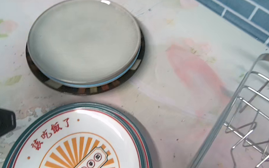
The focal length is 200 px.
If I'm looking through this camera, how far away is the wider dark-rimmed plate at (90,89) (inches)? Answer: Approximately 13.2 in.
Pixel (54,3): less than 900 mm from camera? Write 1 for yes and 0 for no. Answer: 1
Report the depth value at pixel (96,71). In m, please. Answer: Around 0.341 m.
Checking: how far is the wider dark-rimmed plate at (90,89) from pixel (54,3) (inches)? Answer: My estimate is 10.6 in.
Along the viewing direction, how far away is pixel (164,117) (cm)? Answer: 34.5 cm.
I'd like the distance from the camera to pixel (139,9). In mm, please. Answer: Looks like 492 mm.
